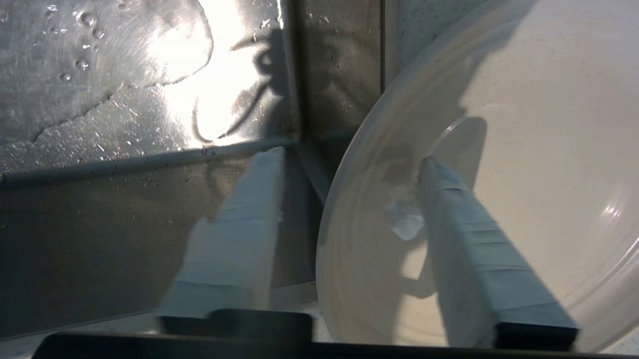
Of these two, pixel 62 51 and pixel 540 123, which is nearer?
pixel 540 123

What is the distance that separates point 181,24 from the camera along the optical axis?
0.284 m

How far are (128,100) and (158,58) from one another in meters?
0.050

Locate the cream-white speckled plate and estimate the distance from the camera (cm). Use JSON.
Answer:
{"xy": [523, 124], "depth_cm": 16.1}

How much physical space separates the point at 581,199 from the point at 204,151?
0.307m

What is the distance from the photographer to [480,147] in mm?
161

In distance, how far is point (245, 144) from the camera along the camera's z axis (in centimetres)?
32.9

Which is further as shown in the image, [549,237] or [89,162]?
[89,162]

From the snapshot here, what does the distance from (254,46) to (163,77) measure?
90mm

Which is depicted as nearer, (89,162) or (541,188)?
(541,188)

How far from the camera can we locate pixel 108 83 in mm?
291

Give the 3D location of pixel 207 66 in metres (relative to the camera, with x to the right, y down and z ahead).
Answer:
(-0.108, -0.109, 0.302)

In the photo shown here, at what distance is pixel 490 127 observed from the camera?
0.158 meters

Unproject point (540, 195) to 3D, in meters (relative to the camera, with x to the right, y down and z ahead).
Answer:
(0.126, 0.008, 0.183)

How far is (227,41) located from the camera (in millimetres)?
296

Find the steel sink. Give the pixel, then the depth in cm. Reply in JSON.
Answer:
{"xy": [100, 99], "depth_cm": 29.5}

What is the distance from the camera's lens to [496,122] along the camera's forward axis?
6.18 inches

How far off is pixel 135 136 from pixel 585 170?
35.9 cm

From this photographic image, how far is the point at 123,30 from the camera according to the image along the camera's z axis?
27.7 cm
